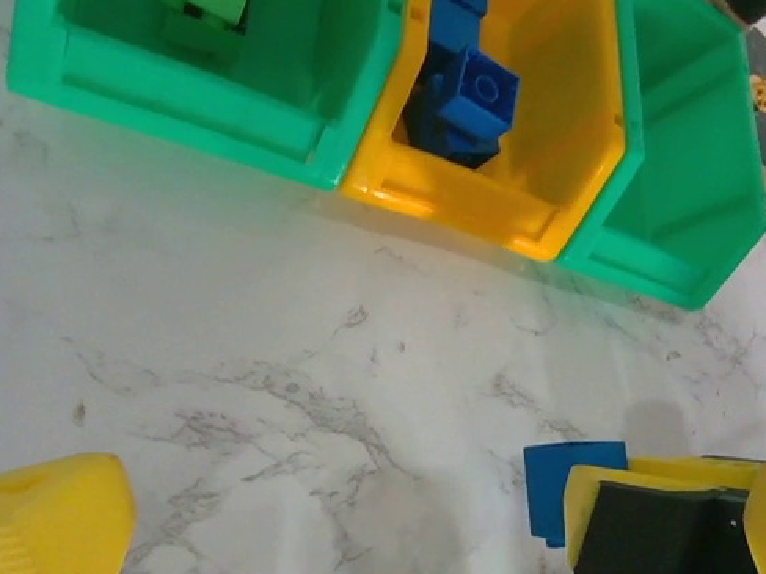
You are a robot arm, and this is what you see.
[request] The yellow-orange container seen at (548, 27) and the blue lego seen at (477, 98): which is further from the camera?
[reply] yellow-orange container
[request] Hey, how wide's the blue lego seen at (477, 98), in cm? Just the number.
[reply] 4
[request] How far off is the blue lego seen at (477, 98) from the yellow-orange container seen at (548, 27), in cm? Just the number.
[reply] 11
